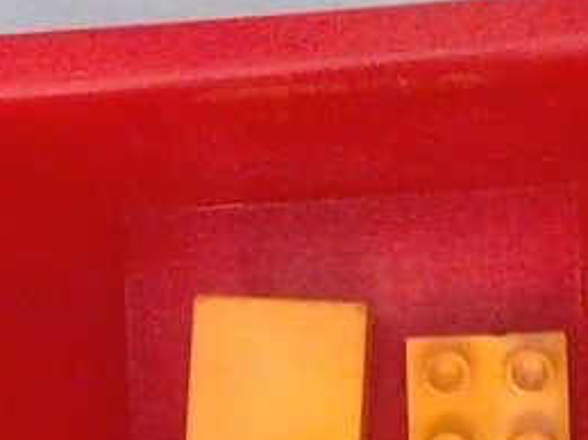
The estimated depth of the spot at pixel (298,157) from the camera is 0.157 m.
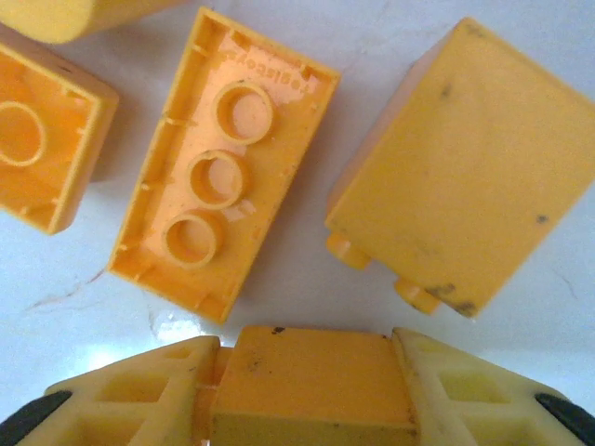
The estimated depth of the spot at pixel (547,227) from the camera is 0.059 m.
